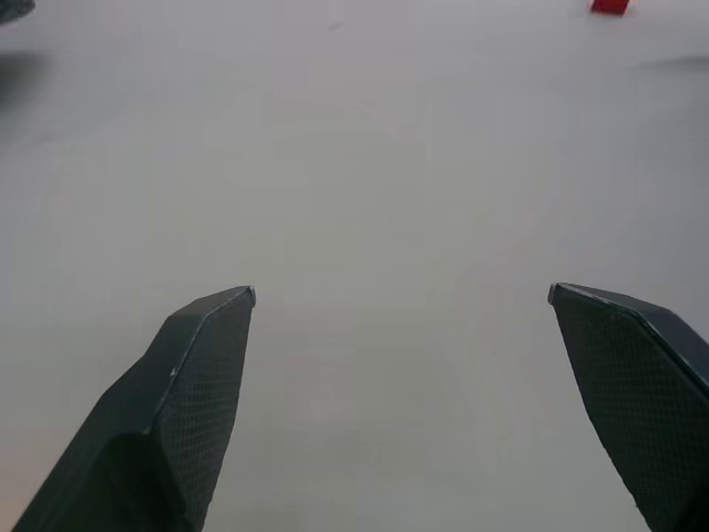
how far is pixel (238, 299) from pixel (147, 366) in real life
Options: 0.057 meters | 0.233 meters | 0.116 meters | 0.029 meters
0.029 meters
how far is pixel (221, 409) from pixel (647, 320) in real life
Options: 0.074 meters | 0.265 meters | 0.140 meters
0.074 meters
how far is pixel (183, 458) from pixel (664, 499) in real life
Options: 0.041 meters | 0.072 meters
0.072 meters
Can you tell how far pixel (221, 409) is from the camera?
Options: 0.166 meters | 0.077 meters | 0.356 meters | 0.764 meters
0.077 meters
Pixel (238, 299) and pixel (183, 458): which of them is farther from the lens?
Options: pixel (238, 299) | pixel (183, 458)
pixel (238, 299)
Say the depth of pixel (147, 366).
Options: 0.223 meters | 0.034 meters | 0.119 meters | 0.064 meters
0.064 meters
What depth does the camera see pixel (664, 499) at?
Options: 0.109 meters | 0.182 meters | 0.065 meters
0.065 meters
